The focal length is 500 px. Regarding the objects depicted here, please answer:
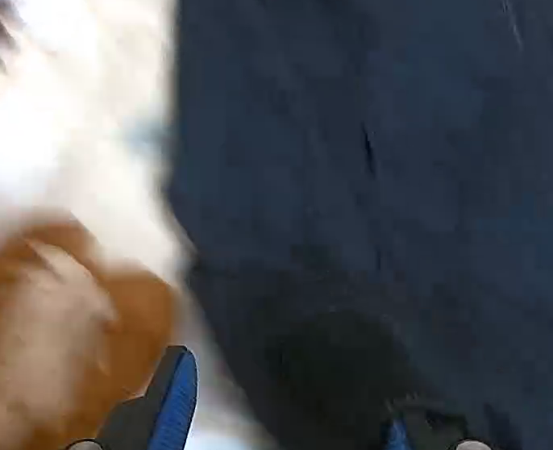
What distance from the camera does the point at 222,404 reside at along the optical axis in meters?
0.20

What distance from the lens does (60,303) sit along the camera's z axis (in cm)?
19.7

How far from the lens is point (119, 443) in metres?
0.08

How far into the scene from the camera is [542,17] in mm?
337

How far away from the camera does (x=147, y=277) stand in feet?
0.70

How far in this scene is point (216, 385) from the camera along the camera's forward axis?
0.656ft
